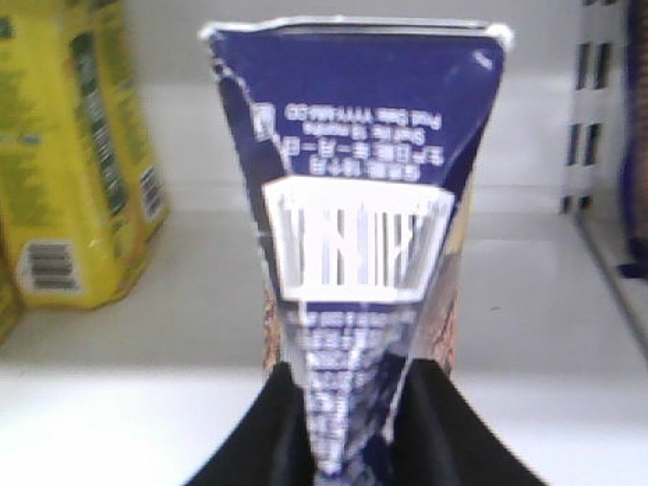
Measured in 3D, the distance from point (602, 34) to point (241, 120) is 34.3 centimeters.
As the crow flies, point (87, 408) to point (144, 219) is 14.1 centimeters.
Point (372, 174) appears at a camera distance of 10.2 centimeters.
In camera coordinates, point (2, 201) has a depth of 34.6 centimeters.
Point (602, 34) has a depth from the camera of 38.6 centimeters.
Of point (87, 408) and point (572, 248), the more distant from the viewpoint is point (572, 248).
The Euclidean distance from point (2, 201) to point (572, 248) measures 31.0 centimeters.
